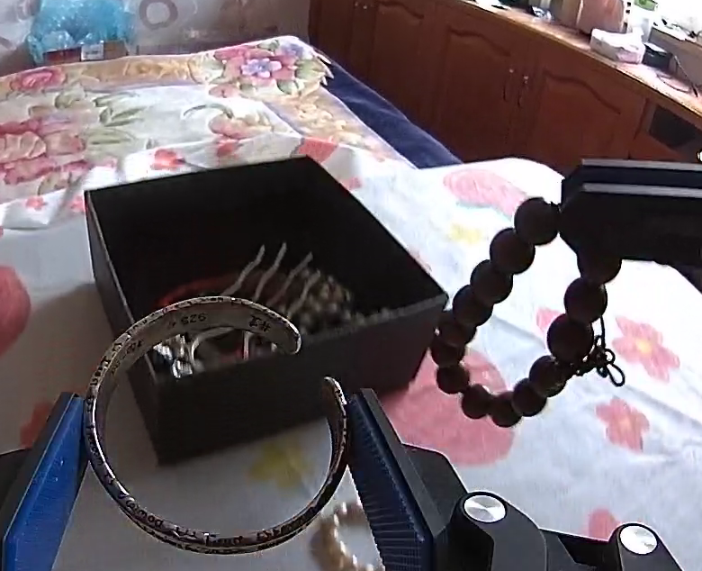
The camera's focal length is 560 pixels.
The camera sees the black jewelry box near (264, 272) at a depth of 0.287 m.
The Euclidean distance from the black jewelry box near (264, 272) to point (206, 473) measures 0.115 m.
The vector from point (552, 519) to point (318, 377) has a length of 0.126 m.
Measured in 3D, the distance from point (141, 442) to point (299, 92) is 1.177 m.
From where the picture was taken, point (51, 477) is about 0.082 m away.
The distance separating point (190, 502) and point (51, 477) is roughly 0.125 m.
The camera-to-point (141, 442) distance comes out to 0.211 m.
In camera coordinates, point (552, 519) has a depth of 0.222 m.
